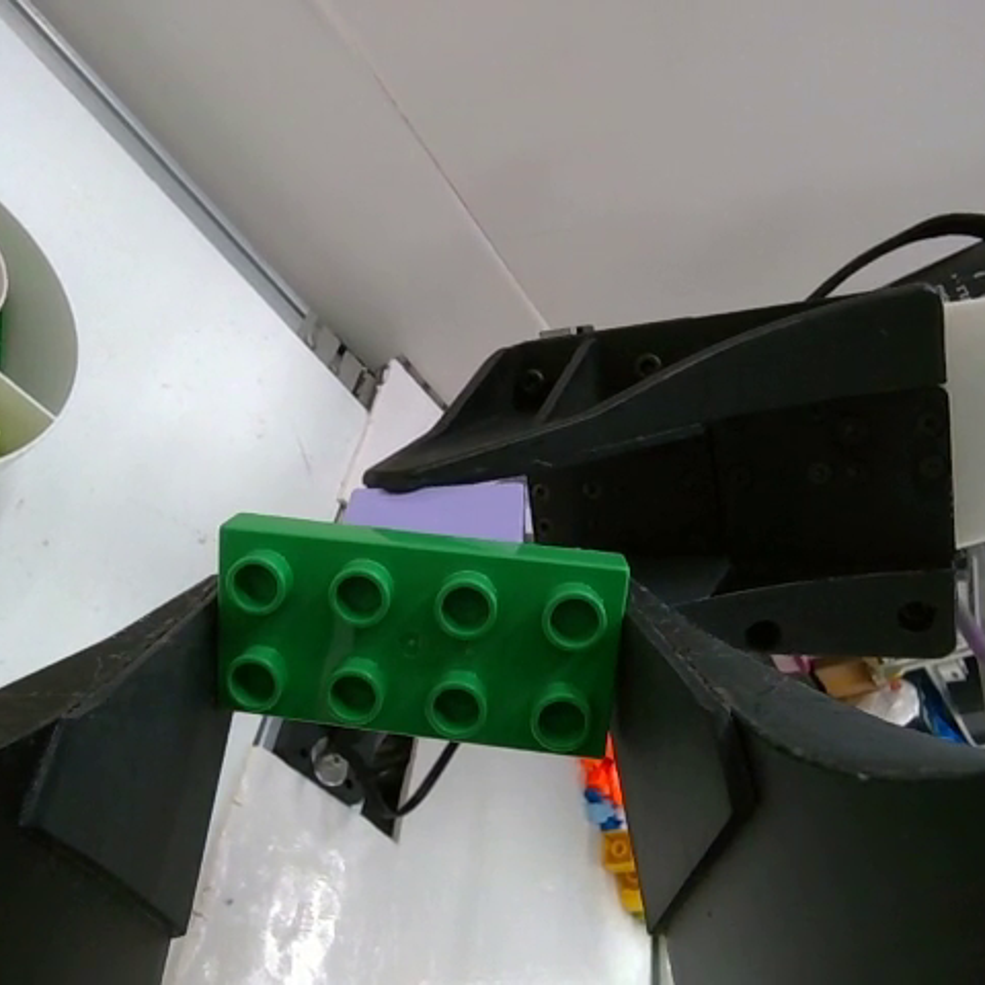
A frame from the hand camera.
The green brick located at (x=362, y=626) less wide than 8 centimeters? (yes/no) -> yes
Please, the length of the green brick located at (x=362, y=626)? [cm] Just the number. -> 6.2
